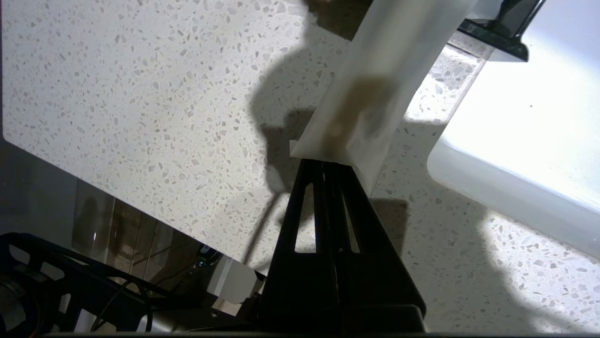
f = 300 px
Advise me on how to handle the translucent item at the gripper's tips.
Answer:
Hold it gently but securely near its end, and move it slowly in case there is something loose inside.
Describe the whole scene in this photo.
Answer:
A black gripper reaches over a pale speckled countertop, with its tips at a whitish, translucent item that has a brownish patch showing through. A white item with a rounded corner sits on the right, with something black near the top. Past the counter's edge on the lower left, there is a darker area with some equipment and a cable.
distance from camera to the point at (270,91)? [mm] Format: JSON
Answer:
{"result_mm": 199}
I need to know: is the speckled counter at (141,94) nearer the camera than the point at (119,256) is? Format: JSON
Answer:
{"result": true}
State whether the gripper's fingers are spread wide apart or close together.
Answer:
The fingers are close together at their tips.
